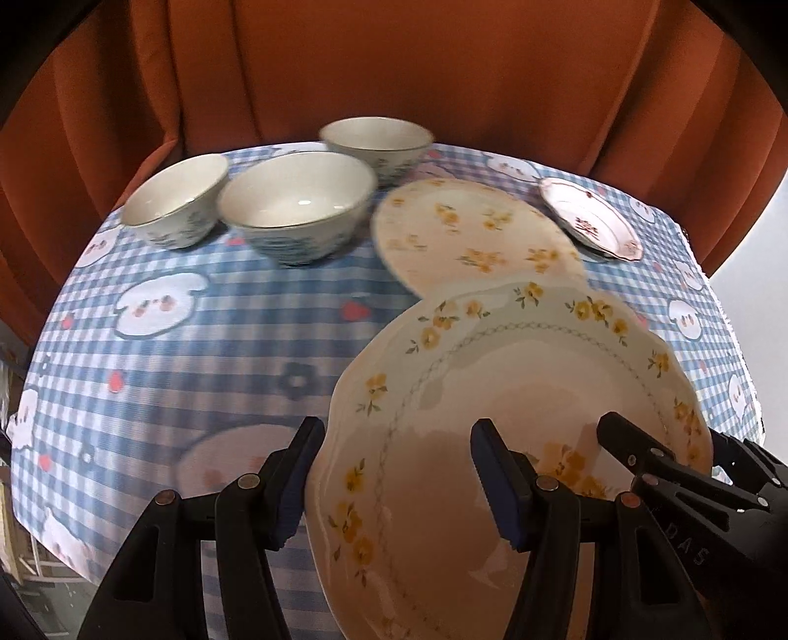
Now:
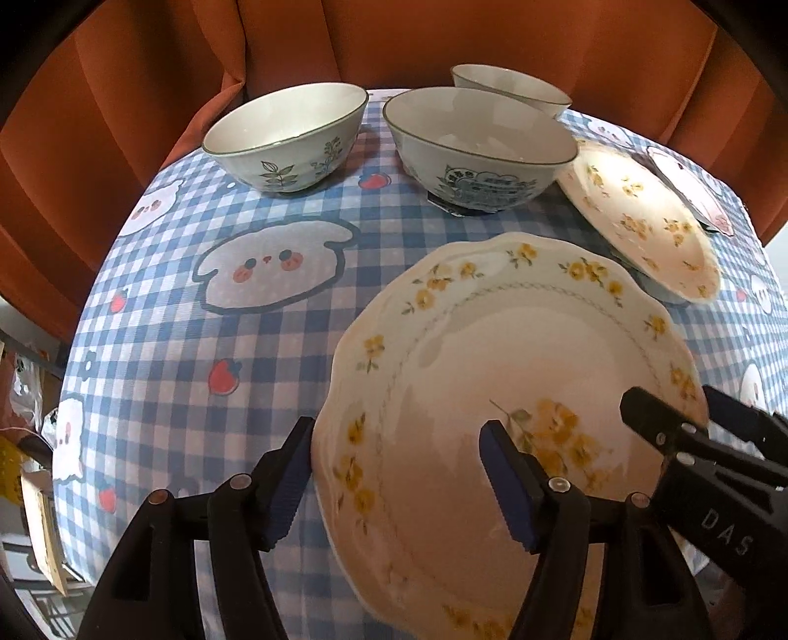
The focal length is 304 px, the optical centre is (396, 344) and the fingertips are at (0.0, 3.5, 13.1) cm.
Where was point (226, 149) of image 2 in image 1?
[133, 221]
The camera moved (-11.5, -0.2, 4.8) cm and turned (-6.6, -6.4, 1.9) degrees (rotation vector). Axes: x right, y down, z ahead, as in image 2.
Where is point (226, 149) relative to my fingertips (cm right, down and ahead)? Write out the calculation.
Same point in image 1: (133, 221)
Lens distortion: too large to triangulate
Estimated depth ≈ 16.7 cm
Right of the camera ≈ -12.8 cm
Down from the camera ≈ -14.7 cm
From the fingertips = (right, down, depth) - fingertips = (-12.8, -14.7, 16.7) - (0.0, 3.5, 13.1) = (-12.8, -18.2, 3.6) cm
Between the fingers? no
